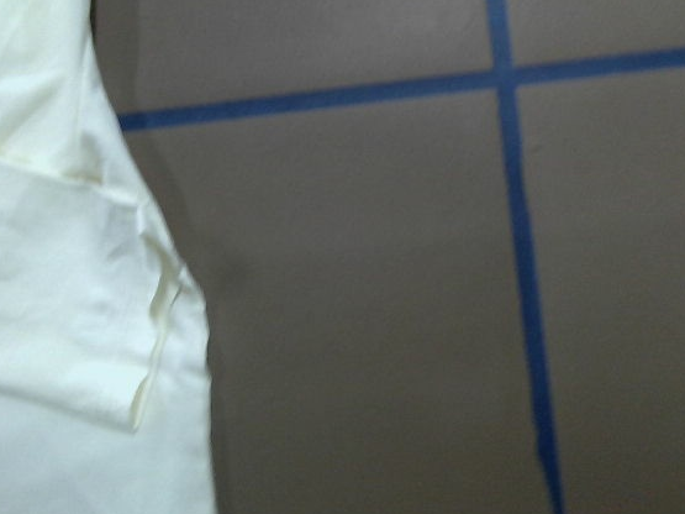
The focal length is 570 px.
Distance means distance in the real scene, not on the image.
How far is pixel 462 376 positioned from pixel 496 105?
137mm

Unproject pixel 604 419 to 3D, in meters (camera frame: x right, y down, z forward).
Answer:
(0.128, 0.079, 0.283)

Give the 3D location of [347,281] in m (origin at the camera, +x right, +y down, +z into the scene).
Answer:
(0.002, 0.012, 0.291)

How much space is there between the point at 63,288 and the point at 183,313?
0.06 m

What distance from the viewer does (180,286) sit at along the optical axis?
29.4cm

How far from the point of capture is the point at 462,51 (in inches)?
11.46

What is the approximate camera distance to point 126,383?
0.29 m

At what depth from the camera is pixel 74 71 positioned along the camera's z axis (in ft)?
0.98

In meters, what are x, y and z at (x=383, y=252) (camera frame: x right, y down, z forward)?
(0.021, -0.002, 0.291)

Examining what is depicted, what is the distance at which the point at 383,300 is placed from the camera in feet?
0.95

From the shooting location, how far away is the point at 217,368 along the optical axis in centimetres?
29.4

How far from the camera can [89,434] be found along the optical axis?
291 millimetres

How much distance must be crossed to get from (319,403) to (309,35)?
0.19 m

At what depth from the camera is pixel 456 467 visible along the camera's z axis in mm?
286

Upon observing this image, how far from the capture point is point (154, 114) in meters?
0.30

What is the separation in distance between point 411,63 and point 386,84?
16mm

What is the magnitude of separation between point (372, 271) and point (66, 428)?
0.18m

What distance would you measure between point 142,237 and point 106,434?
0.10 metres
